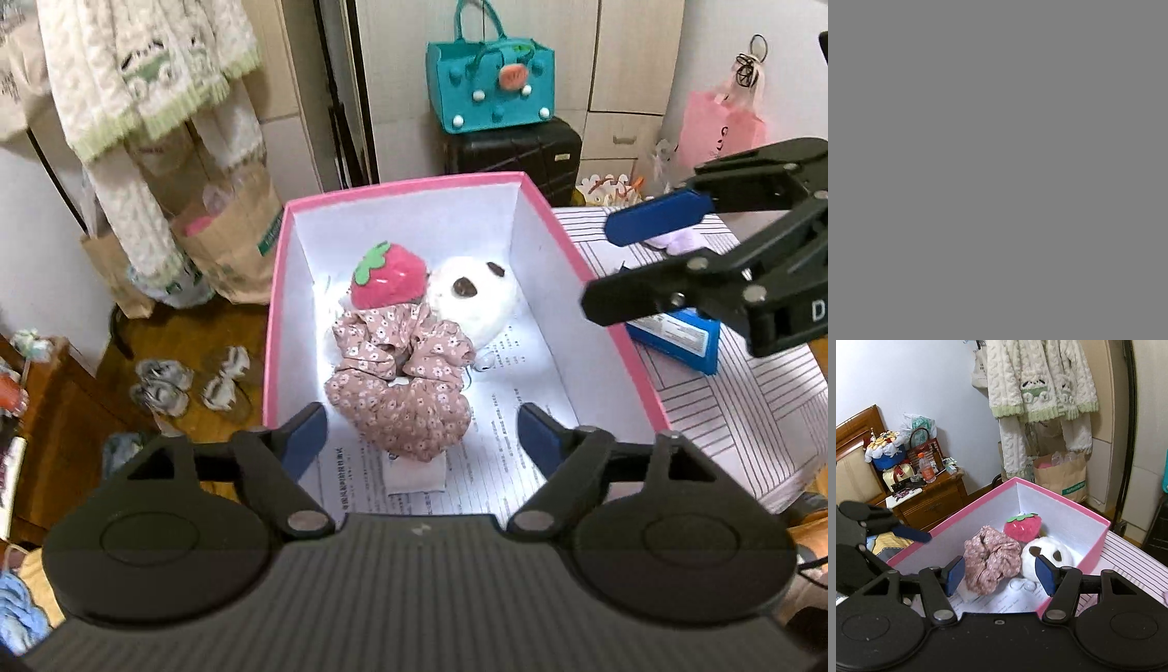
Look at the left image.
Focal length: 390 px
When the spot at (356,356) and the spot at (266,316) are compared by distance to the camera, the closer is the spot at (356,356).
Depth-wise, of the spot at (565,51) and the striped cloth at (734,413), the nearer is the striped cloth at (734,413).
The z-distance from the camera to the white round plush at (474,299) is 0.279 metres.
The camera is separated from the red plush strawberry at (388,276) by 0.278 metres.
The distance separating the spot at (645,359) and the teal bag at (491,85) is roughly 0.718 metres.
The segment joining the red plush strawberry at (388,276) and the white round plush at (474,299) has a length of 0.064 metres.
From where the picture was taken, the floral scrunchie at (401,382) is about 0.249 metres away.
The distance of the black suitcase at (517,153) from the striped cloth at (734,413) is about 0.766 metres.
